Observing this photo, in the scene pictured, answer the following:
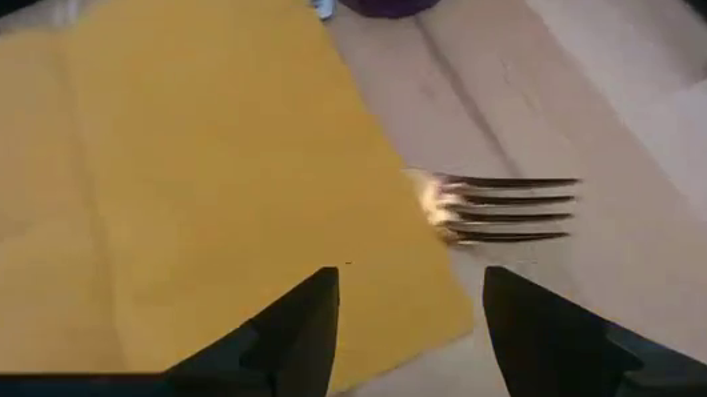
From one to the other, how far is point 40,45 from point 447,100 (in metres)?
0.224

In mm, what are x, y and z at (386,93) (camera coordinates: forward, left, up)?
(185, -14, 44)

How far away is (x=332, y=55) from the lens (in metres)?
0.199

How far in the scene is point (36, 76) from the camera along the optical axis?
0.233 metres

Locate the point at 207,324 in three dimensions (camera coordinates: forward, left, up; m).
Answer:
(0.156, 0.052, -0.045)

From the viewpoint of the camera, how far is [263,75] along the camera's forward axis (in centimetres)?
20.2

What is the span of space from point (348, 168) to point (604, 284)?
0.099 metres

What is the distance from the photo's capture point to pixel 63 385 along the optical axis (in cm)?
3.5

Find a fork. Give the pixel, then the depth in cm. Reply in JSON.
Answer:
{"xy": [500, 211], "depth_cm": 15.4}

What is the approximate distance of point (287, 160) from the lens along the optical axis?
0.180 meters

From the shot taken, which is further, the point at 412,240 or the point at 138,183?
the point at 138,183

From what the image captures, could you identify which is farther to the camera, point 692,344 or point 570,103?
point 570,103

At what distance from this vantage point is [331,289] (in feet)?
0.296

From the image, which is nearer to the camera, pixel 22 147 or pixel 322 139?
pixel 322 139

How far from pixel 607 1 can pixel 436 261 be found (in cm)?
13.7

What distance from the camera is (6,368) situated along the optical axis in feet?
0.545

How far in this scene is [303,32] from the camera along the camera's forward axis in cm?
20.8

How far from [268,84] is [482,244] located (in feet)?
0.387
